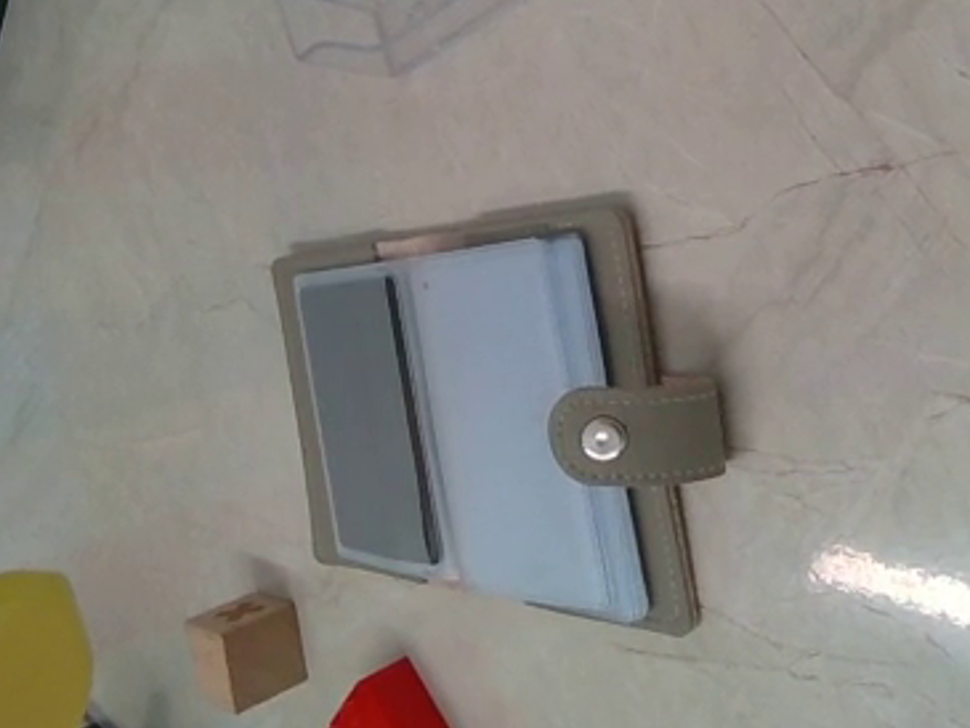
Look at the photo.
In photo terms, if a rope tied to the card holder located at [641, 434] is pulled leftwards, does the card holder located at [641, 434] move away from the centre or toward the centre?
Toward the centre
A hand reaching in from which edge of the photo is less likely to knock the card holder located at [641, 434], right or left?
Left
